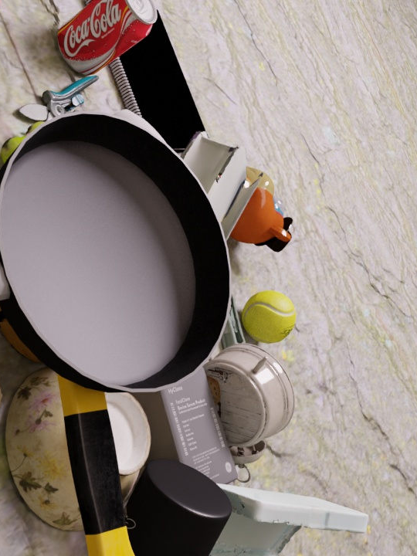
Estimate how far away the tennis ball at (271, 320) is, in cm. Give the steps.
Edges: (240, 316), (296, 316)
Physical size ≈ 6.9 cm
Size in the image = 296 - 240 = 56 px
Focal length ≈ 710 px
Depth = focal length * physical size / size in the image = 710 * 6.9 / 56 = 87.5 cm
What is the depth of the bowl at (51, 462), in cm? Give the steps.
Edges: (52, 370), (52, 527)
Physical size ≈ 13.2 cm
Size in the image = 527 - 370 = 157 px
Depth = focal length * physical size / size in the image = 710 * 13.2 / 157 = 59.7 cm
